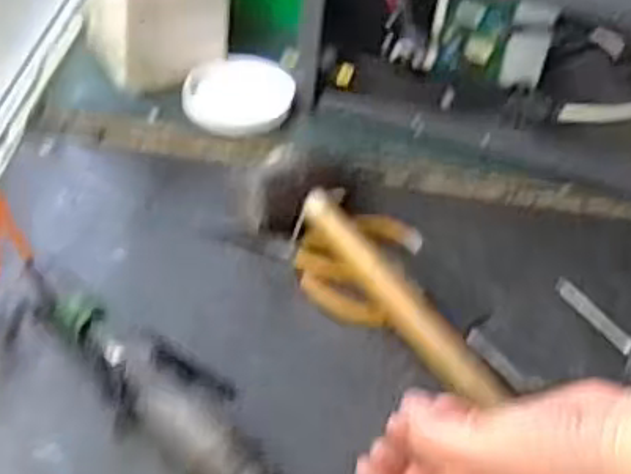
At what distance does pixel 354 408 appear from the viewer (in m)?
0.619

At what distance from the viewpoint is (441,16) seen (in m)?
0.831

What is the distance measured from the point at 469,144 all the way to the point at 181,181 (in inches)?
10.08

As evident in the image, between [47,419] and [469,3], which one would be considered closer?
[47,419]

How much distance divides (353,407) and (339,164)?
0.692ft

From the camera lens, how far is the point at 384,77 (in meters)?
0.854

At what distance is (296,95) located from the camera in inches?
33.31

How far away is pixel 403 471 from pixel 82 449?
0.689ft

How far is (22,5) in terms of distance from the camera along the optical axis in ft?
3.404

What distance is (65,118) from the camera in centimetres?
81.8

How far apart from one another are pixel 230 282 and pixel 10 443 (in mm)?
205

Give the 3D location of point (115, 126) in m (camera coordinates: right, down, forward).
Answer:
(-0.182, -0.100, 0.827)

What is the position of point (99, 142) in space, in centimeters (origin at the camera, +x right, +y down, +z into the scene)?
(-19.3, -8.4, 81.3)

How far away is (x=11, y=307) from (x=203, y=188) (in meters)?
0.202

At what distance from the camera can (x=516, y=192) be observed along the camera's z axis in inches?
31.71

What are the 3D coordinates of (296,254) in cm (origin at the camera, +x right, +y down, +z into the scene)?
(-1.5, 1.3, 71.2)

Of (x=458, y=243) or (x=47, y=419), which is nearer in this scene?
(x=47, y=419)

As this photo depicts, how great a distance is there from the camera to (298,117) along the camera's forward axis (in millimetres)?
837

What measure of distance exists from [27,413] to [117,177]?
0.253 meters

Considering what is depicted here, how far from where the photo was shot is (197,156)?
31.92 inches

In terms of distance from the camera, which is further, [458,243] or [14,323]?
[458,243]

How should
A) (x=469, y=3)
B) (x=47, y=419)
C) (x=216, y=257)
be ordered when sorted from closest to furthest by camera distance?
(x=47, y=419), (x=216, y=257), (x=469, y=3)

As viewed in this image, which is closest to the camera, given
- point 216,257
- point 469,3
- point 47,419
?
point 47,419
